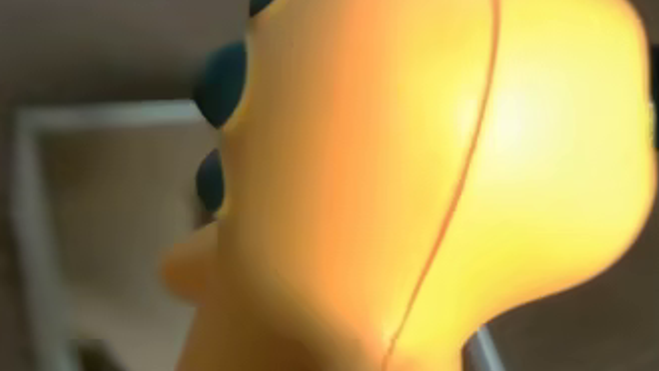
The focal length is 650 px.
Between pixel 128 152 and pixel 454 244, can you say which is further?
pixel 128 152

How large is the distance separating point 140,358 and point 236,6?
266 millimetres

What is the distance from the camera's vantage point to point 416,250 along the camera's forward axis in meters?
0.081

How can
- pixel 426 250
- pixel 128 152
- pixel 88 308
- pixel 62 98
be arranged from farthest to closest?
pixel 62 98 → pixel 88 308 → pixel 128 152 → pixel 426 250

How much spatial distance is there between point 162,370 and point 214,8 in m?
0.260

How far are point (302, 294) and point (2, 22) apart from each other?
1.264 ft

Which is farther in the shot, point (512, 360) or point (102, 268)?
point (512, 360)

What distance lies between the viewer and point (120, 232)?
0.366m

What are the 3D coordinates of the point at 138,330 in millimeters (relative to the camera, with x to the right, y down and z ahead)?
(-102, 77, 347)

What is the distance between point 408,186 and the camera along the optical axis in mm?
81

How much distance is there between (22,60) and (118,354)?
186mm

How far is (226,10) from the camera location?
0.476m

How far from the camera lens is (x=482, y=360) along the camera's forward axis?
311mm

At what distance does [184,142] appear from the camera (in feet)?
1.083

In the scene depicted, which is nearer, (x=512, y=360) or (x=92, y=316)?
(x=92, y=316)

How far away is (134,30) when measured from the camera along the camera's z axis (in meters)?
0.434

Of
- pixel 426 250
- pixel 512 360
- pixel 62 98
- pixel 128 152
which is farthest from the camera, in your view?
pixel 512 360

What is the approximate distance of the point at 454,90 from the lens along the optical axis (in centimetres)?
8.1

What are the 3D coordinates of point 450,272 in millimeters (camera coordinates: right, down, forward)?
(16, 11, 84)

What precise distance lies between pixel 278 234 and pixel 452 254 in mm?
22

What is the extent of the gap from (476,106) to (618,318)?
48.7cm

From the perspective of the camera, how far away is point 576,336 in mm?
478

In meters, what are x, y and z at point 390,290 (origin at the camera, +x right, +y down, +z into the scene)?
(0.008, 0.013, 0.081)
